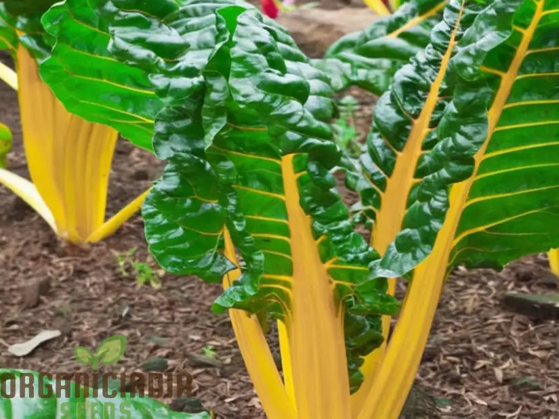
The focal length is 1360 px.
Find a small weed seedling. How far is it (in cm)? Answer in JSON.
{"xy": [138, 269], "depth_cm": 115.3}
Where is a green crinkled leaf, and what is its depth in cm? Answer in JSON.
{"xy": [245, 172], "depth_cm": 80.9}
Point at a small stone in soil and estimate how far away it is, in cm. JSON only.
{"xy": [550, 304], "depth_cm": 106.0}
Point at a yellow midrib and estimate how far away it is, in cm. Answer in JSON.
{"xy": [415, 315], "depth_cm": 83.1}
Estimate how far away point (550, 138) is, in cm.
82.8
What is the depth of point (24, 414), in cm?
74.4
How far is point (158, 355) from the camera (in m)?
1.030
